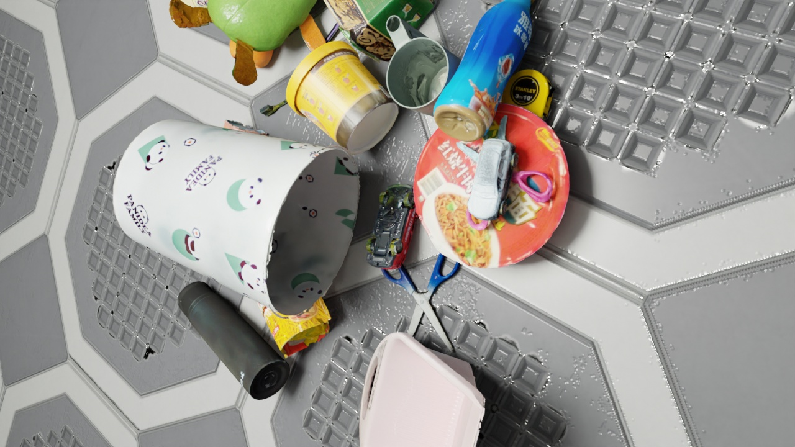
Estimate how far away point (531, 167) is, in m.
0.653
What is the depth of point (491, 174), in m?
0.602
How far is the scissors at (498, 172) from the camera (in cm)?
63.9
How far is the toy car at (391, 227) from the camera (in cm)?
76.3
